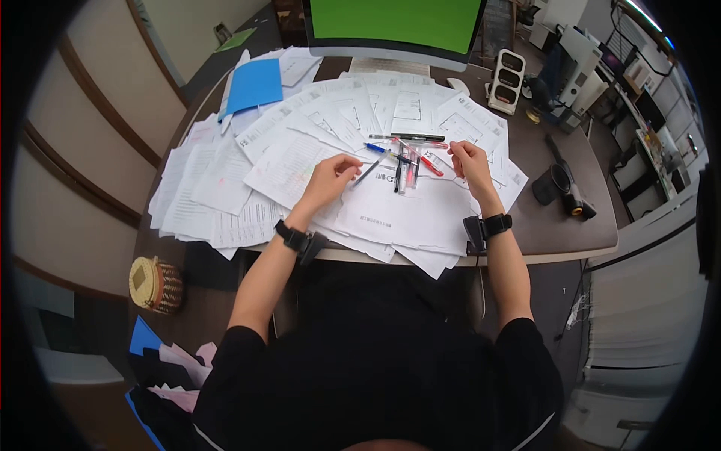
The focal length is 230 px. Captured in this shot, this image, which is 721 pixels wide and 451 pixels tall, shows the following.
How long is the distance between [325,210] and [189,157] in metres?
0.475

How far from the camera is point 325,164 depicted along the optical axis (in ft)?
1.388

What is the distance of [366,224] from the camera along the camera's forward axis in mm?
482

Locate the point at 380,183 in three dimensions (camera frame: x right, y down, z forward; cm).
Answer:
(4.2, -8.4, 51.8)

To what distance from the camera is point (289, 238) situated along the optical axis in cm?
38.8

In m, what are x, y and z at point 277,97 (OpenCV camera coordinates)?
(-0.261, -0.379, 0.608)

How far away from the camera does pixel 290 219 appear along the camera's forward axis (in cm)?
39.4

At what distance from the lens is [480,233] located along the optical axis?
0.409m

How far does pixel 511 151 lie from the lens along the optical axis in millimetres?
555

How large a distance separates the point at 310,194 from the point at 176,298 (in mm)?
507

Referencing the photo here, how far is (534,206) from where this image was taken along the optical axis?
0.509 meters

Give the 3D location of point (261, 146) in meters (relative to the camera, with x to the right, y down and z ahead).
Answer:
(-0.258, -0.191, 0.534)

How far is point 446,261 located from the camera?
0.460m

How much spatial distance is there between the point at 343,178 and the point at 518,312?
417mm

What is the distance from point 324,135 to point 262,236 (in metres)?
0.294

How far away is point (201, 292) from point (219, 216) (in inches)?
10.02

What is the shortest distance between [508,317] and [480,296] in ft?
0.795

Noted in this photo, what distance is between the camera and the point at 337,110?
1.947 feet
